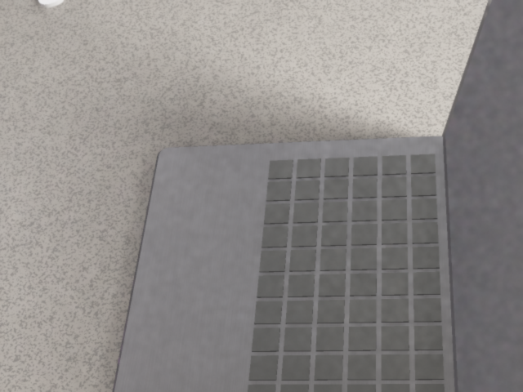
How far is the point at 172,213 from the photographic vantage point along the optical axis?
2.200ft

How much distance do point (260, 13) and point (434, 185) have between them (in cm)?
23.7

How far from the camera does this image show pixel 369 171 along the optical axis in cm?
66.6

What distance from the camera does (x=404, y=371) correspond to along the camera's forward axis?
56.9 cm

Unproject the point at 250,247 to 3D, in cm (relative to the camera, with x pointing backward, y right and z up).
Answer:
(-64.3, -0.7, -3.3)

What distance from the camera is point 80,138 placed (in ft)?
2.447

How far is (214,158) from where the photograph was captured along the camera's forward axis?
0.696m

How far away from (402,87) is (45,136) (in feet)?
0.876

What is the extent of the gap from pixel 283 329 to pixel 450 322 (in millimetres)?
98

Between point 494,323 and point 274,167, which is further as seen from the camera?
point 274,167

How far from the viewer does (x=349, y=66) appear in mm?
751

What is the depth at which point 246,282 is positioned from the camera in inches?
24.63

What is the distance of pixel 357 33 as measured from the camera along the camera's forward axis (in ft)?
2.538

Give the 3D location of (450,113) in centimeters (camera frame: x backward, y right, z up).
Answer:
(-66.0, 12.4, 5.4)

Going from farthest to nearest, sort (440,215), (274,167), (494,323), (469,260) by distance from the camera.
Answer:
(274,167) → (440,215) → (469,260) → (494,323)

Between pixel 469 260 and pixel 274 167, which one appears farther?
pixel 274 167

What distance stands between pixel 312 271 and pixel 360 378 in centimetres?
8.1

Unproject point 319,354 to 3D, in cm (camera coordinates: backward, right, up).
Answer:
(-58.6, 3.4, -9.2)

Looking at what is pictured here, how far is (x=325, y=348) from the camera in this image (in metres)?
0.587

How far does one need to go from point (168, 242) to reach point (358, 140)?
14.7cm

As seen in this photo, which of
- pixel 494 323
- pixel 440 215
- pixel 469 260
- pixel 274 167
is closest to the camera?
pixel 494 323

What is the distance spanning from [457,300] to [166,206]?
209mm
